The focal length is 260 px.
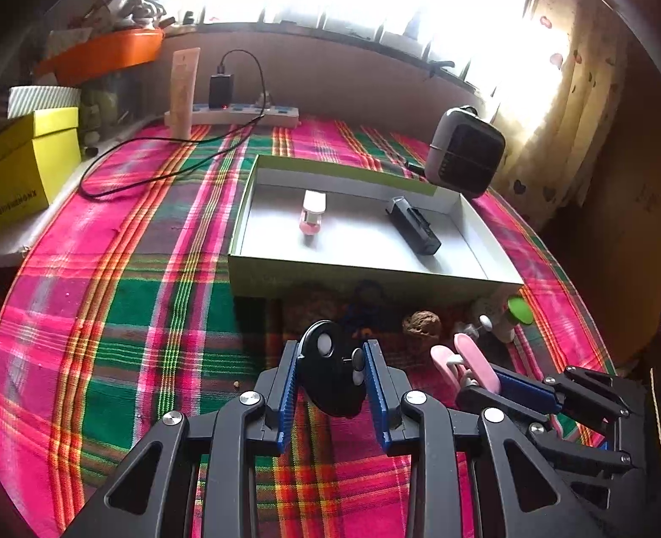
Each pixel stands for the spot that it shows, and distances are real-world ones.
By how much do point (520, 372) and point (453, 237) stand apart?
0.165m

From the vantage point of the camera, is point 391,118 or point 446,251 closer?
point 446,251

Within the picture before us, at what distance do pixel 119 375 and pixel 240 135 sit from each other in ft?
1.215

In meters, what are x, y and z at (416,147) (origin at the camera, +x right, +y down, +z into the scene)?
(0.198, -0.283, 0.534)

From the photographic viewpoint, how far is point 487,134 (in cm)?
29.9

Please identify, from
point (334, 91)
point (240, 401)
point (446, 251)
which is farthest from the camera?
point (334, 91)

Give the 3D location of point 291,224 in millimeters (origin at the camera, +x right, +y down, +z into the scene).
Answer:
(-34, -38, 219)

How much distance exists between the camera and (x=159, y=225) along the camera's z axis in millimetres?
188

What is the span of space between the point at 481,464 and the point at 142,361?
0.166 metres

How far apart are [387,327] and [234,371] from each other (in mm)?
102

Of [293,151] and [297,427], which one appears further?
[293,151]

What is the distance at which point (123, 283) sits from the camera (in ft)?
0.469

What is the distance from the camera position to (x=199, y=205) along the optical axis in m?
0.217

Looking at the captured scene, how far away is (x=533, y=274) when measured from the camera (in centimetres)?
28.1

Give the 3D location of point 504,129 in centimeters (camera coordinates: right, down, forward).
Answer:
(52.7, -43.4, 58.1)

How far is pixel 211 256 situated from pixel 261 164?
113 millimetres

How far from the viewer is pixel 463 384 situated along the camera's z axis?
115 millimetres

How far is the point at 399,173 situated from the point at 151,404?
1.304ft

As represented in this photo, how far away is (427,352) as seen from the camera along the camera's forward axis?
0.148m

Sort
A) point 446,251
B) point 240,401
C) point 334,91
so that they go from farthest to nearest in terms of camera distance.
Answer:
point 334,91 → point 446,251 → point 240,401

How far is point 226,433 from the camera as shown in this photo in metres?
0.058

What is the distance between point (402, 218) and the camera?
0.796ft

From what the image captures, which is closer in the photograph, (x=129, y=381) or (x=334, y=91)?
(x=129, y=381)
